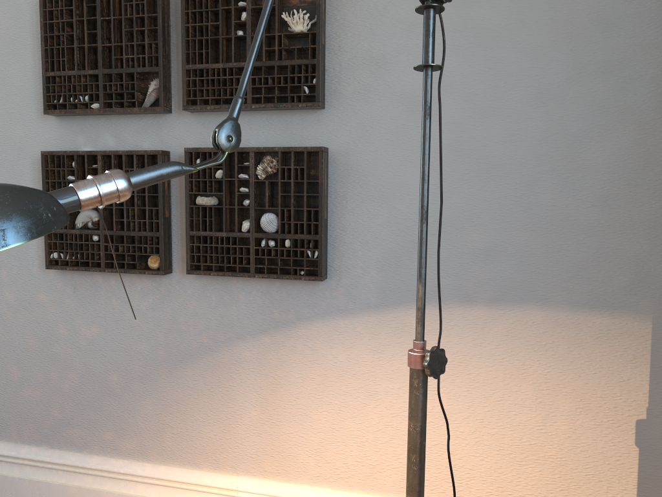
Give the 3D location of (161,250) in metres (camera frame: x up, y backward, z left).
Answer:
(-0.02, -1.91, 0.56)

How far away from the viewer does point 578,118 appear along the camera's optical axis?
5.35ft

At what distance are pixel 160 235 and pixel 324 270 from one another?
569mm

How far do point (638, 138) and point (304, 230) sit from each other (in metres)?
0.99

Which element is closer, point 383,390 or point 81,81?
point 383,390

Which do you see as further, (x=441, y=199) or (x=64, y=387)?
(x=64, y=387)

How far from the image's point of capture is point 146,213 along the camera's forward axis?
1909 mm

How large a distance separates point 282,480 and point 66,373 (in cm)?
88

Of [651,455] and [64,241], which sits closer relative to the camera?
[651,455]

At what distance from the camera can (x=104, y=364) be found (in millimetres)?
2052

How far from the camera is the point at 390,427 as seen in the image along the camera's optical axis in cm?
180

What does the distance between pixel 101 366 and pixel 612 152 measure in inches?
71.5

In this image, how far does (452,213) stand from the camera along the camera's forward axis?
5.68 ft

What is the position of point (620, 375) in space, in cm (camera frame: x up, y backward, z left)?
(-37, -163, -83)

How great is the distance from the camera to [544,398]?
5.53ft

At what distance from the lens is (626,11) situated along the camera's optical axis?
62.6 inches

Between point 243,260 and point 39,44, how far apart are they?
1.11 meters

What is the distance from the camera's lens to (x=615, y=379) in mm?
1637

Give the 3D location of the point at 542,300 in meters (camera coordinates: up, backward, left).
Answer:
(-0.16, -1.68, -0.62)

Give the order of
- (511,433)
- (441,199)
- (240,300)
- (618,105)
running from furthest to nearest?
(240,300)
(511,433)
(618,105)
(441,199)

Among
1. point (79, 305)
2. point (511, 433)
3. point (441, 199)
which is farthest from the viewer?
point (79, 305)

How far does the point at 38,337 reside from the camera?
83.3 inches

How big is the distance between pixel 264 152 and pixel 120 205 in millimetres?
556
